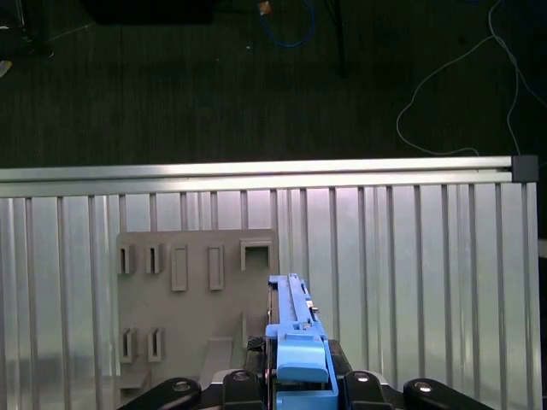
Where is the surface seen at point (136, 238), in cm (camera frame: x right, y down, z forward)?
(-17.7, 3.8, 43.2)

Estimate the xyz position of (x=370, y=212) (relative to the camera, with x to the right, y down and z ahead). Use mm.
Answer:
(132, 4, 464)

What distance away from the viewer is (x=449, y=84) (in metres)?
1.333

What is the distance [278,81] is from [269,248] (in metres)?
1.001

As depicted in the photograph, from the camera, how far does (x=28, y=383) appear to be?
43.3cm

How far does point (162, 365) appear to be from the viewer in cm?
43.4

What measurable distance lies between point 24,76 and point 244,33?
0.814m

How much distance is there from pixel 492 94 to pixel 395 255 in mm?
1251

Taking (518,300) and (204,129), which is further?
(204,129)

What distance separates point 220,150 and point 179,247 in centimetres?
86.7

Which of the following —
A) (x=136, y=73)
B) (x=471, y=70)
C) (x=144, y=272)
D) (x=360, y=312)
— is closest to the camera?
(x=144, y=272)

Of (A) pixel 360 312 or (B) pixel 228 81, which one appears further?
(B) pixel 228 81

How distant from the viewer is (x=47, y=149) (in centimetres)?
121.1

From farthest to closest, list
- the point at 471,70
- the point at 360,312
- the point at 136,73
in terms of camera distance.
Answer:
the point at 471,70
the point at 136,73
the point at 360,312

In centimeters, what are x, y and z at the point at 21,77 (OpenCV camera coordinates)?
(-91.0, -47.6, 120.5)

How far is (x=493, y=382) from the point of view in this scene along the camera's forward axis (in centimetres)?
47.7

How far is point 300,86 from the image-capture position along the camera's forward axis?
4.201 feet

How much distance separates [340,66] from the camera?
129.5 centimetres

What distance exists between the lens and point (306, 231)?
458 mm

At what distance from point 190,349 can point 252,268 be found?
13.3 cm

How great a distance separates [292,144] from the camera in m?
1.274

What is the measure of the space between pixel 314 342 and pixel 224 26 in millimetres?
1370
